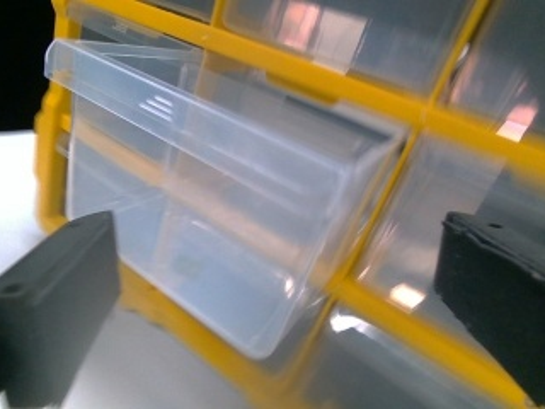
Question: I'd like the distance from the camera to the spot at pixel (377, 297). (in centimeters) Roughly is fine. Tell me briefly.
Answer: I'd say 19 centimetres.

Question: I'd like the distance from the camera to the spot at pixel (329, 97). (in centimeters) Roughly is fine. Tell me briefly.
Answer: I'd say 18 centimetres.

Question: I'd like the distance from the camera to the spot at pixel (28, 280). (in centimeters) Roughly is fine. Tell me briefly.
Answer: I'd say 6 centimetres.

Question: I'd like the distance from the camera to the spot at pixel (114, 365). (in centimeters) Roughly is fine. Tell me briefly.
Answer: I'd say 24 centimetres.

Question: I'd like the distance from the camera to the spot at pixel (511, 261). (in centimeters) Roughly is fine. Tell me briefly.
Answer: I'd say 8 centimetres.

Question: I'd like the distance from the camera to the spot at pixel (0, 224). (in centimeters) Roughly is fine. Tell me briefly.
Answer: I'd say 32 centimetres.

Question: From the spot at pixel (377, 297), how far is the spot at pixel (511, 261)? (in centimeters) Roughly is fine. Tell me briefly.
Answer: Looks like 12 centimetres.

